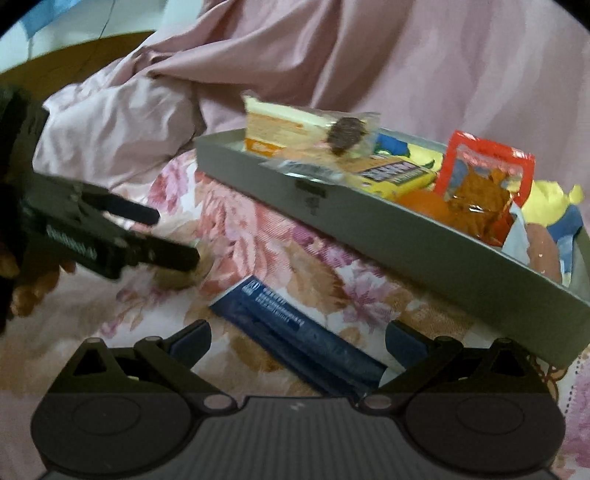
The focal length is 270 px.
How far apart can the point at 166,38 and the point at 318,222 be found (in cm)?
56.9

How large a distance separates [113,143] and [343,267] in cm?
39.7

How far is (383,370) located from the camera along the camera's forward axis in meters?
0.144

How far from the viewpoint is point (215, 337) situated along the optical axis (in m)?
0.183

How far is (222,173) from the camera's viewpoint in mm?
234

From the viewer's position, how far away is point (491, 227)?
0.131m

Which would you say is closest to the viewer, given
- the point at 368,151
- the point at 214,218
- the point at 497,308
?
the point at 497,308

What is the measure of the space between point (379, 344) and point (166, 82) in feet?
1.567

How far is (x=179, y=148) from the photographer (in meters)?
0.451

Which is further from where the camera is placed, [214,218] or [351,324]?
[214,218]

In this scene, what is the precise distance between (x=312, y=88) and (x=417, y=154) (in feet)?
0.691

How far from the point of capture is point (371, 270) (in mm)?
159

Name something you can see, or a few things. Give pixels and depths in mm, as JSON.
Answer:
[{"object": "dark blue packet", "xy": [295, 339], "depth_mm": 170}]

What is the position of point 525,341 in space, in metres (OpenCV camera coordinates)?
(0.103, 0.039, 0.088)

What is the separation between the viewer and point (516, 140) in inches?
11.13

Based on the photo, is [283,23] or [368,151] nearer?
[368,151]

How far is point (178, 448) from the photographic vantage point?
3.8 cm

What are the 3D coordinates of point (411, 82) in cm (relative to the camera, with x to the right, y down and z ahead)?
(19.3, -29.6, 37.0)
